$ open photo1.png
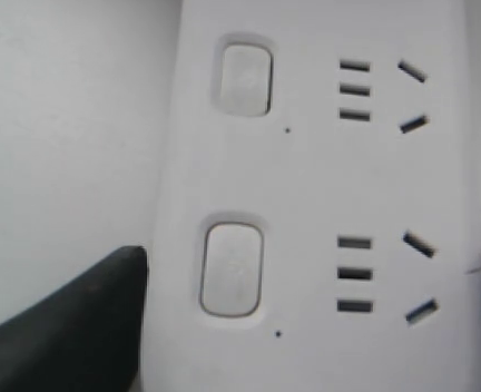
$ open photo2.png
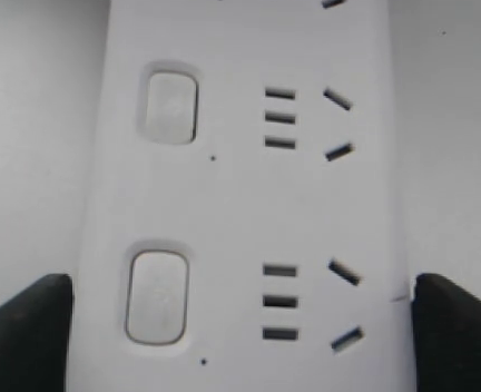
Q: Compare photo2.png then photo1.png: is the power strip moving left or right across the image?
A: right
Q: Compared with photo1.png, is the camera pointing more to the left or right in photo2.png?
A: right
